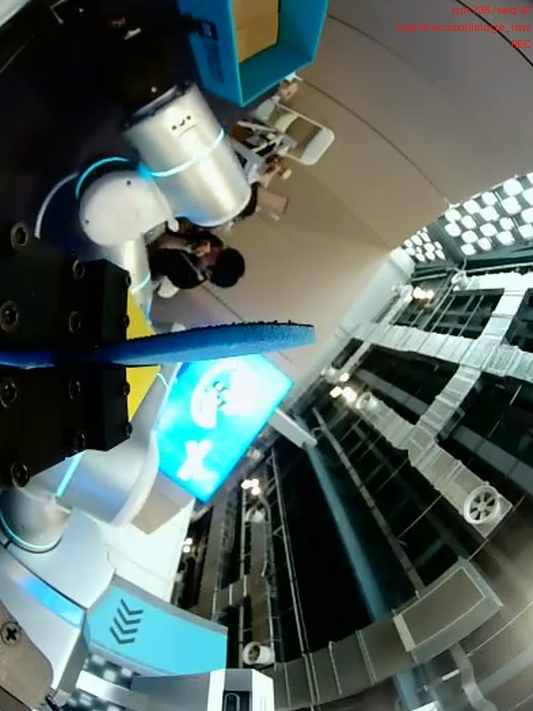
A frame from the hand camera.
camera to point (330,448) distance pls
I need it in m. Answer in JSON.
{"value_m": 8.39}
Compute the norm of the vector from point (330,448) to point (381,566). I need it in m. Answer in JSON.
{"value_m": 4.36}
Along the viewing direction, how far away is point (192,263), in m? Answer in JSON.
{"value_m": 1.51}
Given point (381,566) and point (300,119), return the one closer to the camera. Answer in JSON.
{"value": "point (300,119)"}
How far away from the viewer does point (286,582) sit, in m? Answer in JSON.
{"value_m": 5.52}
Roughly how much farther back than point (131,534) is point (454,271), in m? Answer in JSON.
{"value_m": 5.36}
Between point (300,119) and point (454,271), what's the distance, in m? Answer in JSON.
{"value_m": 8.20}
